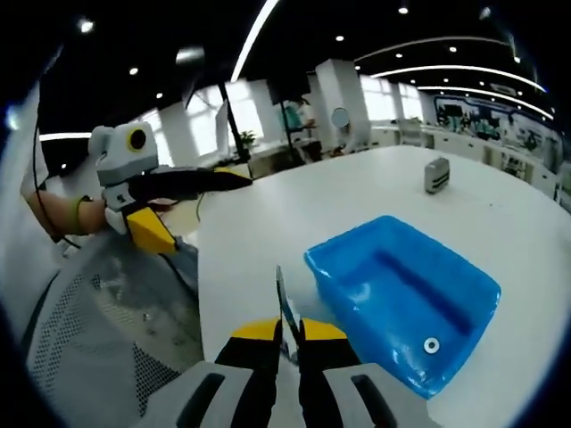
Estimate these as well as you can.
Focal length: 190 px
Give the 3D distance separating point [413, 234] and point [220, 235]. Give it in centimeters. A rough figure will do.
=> 34 cm
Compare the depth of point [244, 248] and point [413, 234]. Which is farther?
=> point [244, 248]
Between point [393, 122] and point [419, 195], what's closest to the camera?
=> point [419, 195]
